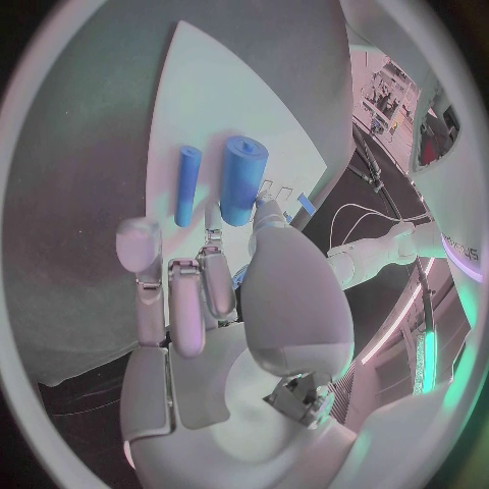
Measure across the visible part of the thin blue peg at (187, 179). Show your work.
Actual size ≈ 4.9 cm
Endpoints: (183, 227), (191, 147)
Apparent size = √((191 - 183)² + (227 - 147)²) = 80 px
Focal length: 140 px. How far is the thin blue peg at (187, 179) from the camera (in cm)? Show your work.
Depth = focal length × actual size / apparent size = 140 × 4.9 / 80 = 8.6 cm
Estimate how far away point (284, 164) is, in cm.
16.7
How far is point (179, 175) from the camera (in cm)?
7.9
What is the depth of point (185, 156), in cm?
7.1
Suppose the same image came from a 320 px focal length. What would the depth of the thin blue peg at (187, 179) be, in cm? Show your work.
Depth = focal length × actual size / apparent size = 320 × 4.9 / 80 = 19.6 cm
